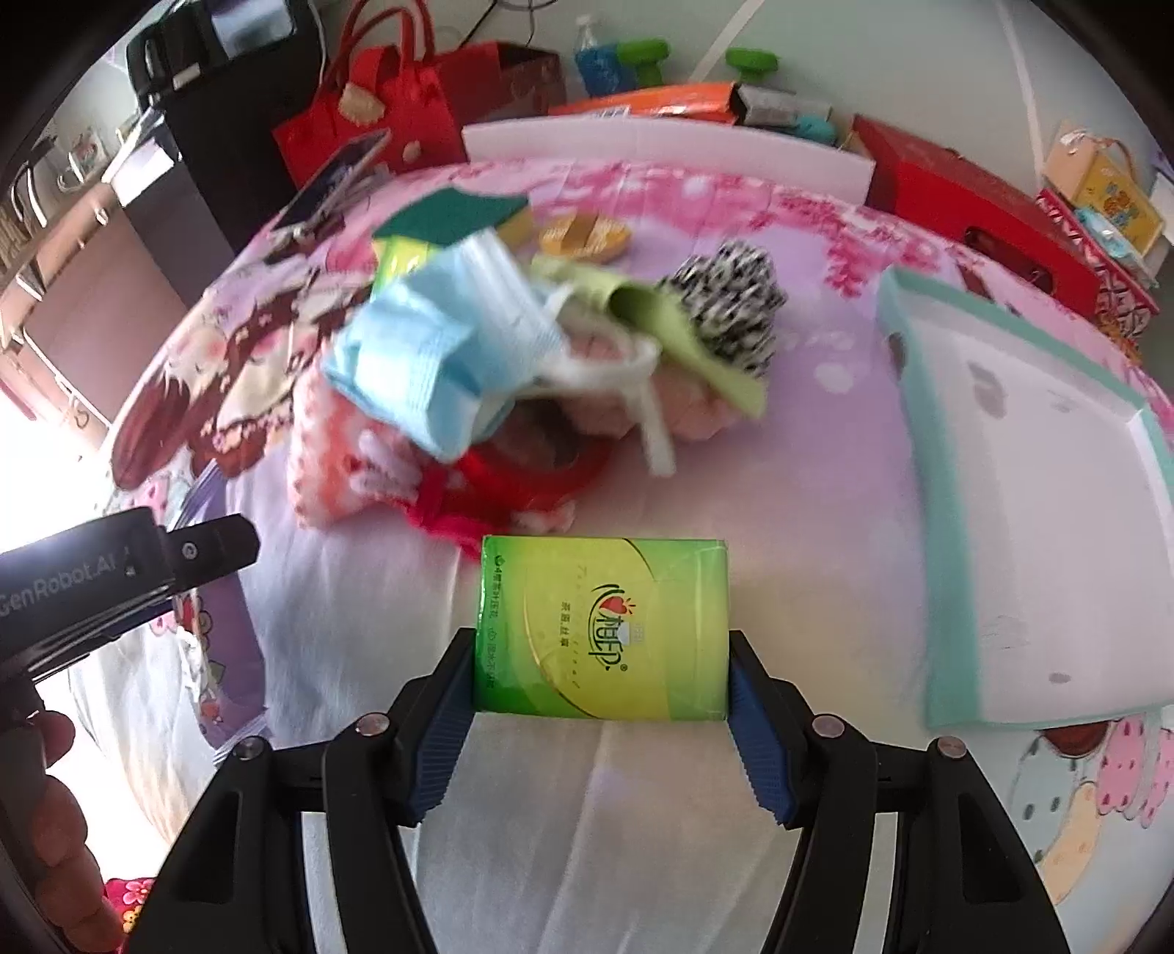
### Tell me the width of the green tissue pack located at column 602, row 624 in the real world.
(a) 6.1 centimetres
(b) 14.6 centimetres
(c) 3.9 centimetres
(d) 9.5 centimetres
a

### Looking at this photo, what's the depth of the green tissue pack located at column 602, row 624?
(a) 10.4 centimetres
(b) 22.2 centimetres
a

